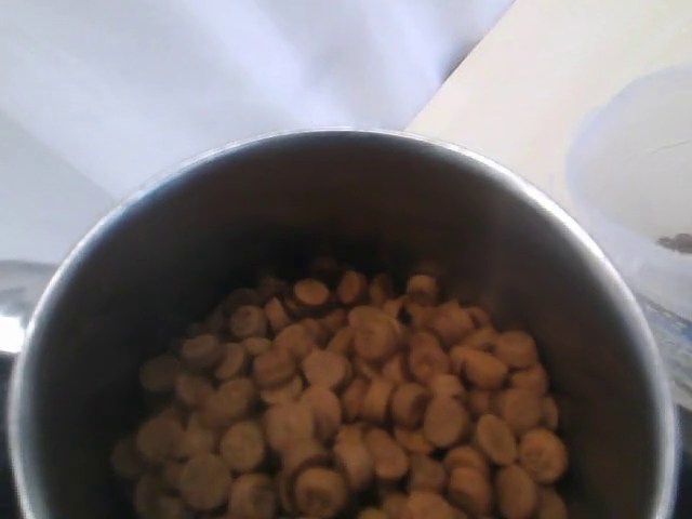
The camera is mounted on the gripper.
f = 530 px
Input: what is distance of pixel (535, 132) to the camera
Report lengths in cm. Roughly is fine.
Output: Roughly 45cm from the viewpoint.
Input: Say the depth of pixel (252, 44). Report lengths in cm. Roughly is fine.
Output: About 41cm from the camera.
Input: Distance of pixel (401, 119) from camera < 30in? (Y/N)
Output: Y.
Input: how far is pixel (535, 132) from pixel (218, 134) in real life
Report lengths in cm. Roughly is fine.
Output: Roughly 26cm in a straight line.
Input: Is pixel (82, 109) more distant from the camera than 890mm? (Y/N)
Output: N.
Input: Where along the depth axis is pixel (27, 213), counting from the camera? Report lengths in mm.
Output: Around 366mm.
